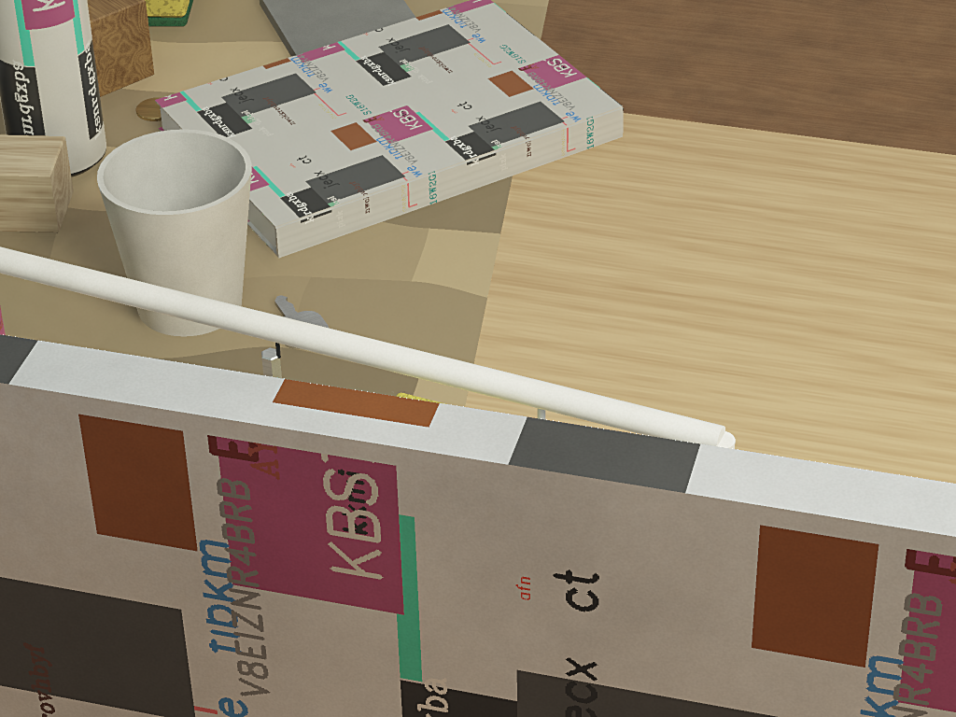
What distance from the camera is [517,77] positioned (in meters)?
1.36

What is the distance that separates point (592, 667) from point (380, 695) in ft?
0.22

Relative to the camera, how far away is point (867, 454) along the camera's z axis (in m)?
1.13

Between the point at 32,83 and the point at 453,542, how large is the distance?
701mm

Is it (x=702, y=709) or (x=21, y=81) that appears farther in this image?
(x=21, y=81)

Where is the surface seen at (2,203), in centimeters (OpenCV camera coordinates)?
(-25.0, -8.1, 127.1)

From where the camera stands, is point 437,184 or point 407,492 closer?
point 407,492

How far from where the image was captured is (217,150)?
120.5cm

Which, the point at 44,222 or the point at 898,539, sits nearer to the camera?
the point at 898,539

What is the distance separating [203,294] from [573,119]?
0.820 ft

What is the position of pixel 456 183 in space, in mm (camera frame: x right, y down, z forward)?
(-11, -94, 1297)

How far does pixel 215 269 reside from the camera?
1.18 meters

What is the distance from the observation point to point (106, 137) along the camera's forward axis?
135.4cm

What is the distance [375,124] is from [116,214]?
0.677 feet

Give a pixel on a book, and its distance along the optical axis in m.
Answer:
(396,120), 1.325 m

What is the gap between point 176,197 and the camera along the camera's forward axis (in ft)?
4.01

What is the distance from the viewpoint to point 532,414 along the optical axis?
45.44 inches

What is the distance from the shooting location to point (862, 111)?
8.439 ft
